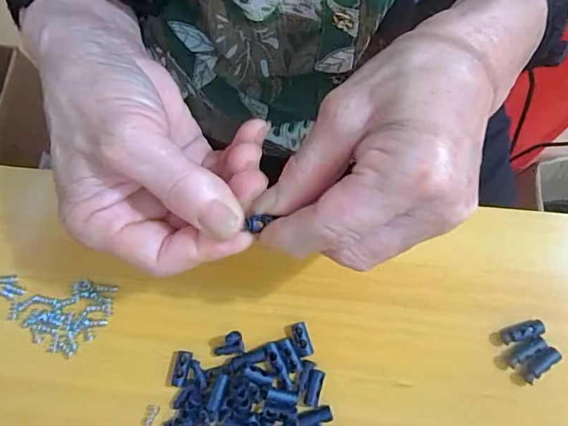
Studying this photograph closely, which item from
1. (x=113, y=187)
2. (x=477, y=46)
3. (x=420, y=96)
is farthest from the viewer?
(x=113, y=187)

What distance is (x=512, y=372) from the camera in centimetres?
24.8

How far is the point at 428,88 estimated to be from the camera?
0.160 metres

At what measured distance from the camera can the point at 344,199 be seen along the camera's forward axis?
0.160 meters

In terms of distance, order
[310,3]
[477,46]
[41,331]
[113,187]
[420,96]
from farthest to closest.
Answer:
[41,331] > [310,3] > [113,187] > [477,46] > [420,96]

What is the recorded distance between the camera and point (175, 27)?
30.8 centimetres

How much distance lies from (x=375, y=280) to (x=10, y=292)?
0.217 metres

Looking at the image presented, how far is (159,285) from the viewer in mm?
284

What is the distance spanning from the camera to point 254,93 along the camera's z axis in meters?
0.319

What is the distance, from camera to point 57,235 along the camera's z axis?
0.973ft

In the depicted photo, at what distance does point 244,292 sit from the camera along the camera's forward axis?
0.910 feet

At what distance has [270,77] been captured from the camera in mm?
308

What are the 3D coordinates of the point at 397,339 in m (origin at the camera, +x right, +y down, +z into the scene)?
(0.065, 0.071, 0.259)

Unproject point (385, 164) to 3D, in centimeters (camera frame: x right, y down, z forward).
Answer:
(3.5, -1.7, 15.2)

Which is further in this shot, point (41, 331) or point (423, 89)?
point (41, 331)

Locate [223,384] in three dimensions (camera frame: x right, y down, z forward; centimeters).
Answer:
(-3.2, 9.1, 25.4)

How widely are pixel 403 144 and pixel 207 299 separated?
0.563 ft

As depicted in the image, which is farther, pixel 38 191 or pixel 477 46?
pixel 38 191

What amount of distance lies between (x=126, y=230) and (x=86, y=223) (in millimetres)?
17

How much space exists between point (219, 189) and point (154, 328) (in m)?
0.128

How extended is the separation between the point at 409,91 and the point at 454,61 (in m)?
0.027

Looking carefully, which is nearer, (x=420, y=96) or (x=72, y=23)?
(x=420, y=96)

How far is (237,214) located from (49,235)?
171 millimetres
